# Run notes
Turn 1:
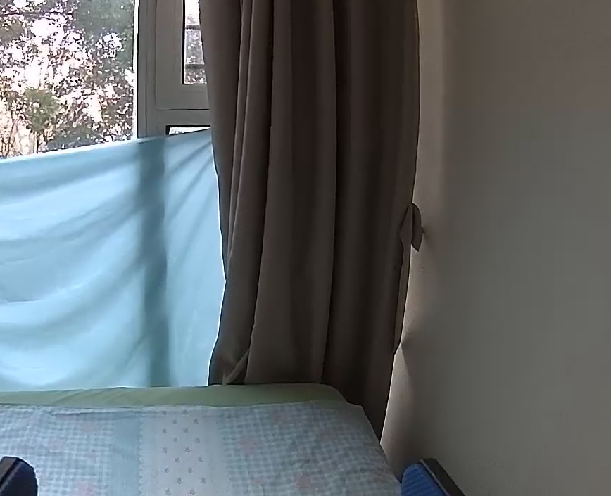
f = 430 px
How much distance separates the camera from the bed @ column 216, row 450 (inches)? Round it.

The camera is 32 inches from the bed @ column 216, row 450.

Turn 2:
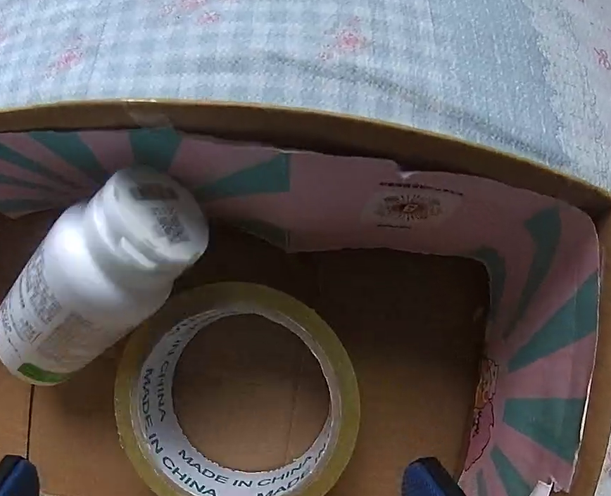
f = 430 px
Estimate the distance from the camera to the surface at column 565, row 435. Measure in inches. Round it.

Estimated at 4 inches.

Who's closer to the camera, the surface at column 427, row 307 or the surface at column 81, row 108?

I'd say the surface at column 81, row 108.

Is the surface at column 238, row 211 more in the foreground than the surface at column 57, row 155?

No.

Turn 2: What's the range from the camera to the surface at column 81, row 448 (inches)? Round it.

I'd say 7 inches.

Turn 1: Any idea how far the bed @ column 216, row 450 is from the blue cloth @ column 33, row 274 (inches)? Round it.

Best guess: 29 inches.

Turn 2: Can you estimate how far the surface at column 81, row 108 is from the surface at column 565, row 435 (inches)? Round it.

roughly 7 inches

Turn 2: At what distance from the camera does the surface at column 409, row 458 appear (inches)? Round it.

Estimated at 7 inches.

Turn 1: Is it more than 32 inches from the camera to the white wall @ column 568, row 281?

No.

